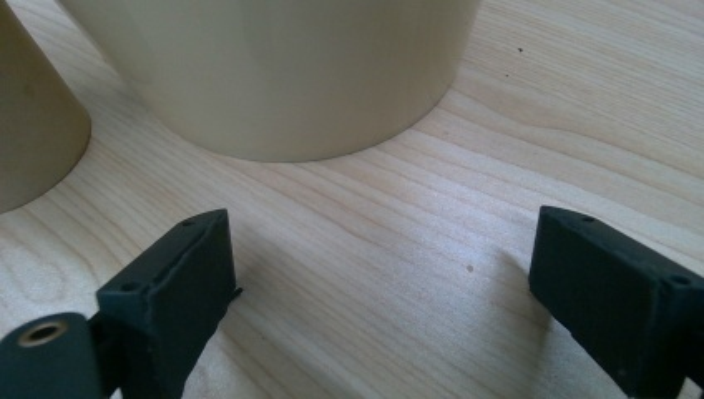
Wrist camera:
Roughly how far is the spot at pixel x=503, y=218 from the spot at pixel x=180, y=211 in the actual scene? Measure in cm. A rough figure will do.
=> Around 10 centimetres.
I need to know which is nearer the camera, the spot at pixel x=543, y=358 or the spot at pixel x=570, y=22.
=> The spot at pixel x=543, y=358.
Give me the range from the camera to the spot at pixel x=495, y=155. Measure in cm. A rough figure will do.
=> Around 12 centimetres.
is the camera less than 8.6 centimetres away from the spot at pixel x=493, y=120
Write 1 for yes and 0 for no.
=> 0
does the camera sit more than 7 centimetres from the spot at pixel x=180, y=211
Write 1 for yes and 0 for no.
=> 1
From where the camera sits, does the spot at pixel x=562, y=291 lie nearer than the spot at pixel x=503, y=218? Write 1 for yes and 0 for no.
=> 1
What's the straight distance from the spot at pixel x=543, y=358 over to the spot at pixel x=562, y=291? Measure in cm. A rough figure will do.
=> Around 3 centimetres.
